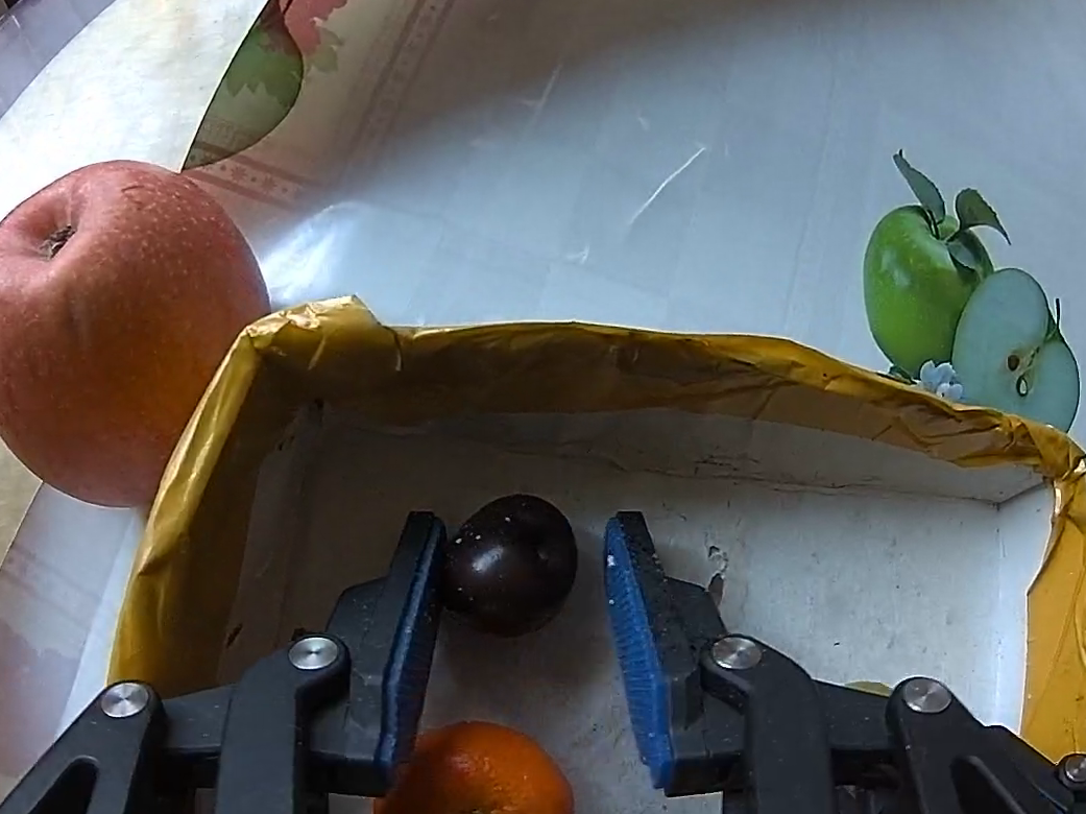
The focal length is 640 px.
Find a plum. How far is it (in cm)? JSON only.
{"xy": [509, 564], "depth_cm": 10.6}
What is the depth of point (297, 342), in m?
0.10
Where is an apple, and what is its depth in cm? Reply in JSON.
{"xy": [112, 326], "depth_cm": 9.1}
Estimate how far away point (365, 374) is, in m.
0.10
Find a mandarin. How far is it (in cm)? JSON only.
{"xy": [473, 810], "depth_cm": 8.5}
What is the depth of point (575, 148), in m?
0.16
